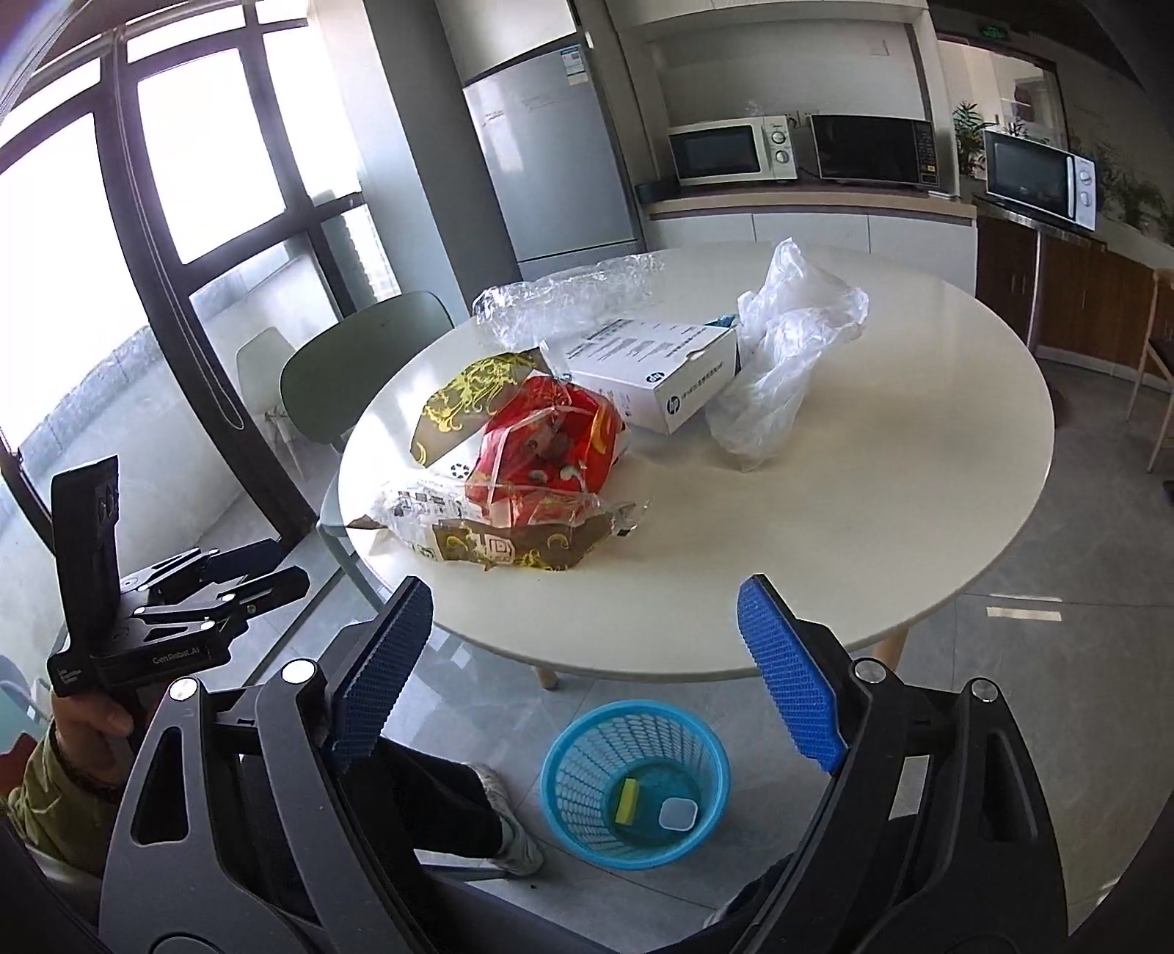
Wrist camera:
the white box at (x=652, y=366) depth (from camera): 252 millimeters.
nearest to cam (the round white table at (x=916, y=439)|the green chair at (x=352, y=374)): The round white table.
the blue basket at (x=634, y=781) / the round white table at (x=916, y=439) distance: 699 millimeters.
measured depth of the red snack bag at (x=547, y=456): 245 millimeters.
